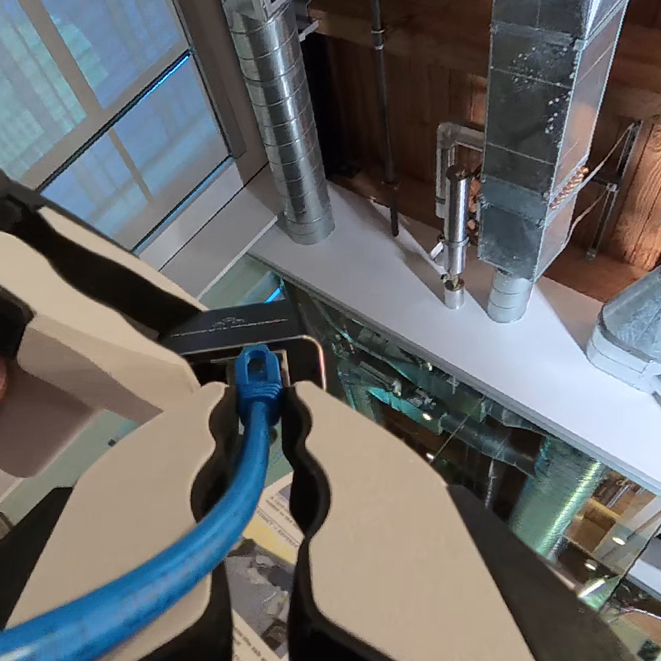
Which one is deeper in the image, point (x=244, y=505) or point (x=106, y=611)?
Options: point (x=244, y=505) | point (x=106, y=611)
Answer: point (x=244, y=505)
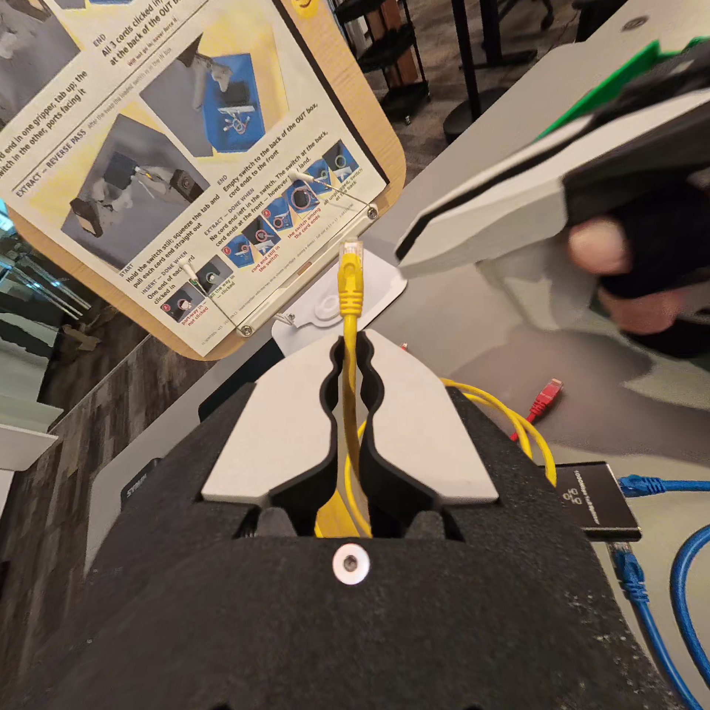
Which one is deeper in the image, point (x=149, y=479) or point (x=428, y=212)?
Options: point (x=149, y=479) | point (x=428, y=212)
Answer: point (x=428, y=212)
